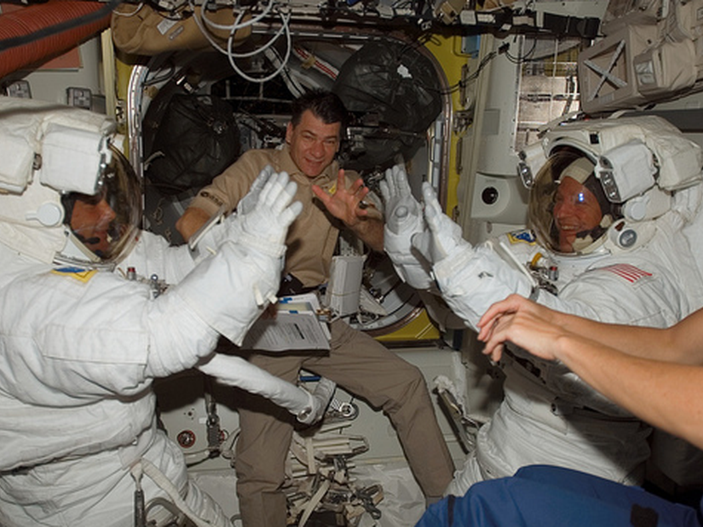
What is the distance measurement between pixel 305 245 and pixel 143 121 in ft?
3.84

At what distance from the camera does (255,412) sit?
2.67 meters

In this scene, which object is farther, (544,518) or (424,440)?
(424,440)

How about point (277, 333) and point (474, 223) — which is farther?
point (474, 223)

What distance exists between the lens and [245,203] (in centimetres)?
197

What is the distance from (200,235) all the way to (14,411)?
777 mm

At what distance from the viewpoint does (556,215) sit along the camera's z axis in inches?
81.7

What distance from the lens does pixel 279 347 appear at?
2.45 metres

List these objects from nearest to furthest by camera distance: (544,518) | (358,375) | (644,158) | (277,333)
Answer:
1. (544,518)
2. (644,158)
3. (277,333)
4. (358,375)

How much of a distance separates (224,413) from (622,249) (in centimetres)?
197

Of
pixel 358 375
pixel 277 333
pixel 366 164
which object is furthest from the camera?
pixel 366 164

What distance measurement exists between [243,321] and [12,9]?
1.68 meters

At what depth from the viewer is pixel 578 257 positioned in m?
2.05

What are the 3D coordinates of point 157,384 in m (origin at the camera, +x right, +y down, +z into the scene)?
(-0.95, 0.59, 2.71)

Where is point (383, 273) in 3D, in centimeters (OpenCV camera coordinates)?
(20, 6, 352)

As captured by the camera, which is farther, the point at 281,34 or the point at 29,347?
the point at 281,34

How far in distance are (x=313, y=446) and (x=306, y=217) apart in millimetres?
1181

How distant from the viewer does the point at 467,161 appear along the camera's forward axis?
118 inches

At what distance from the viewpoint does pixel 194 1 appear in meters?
2.39

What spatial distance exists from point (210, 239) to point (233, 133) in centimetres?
152

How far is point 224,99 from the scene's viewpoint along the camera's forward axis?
3372mm

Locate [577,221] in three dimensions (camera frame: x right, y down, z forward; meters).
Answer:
(0.81, -0.15, 2.03)

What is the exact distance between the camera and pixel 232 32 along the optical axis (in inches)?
91.2
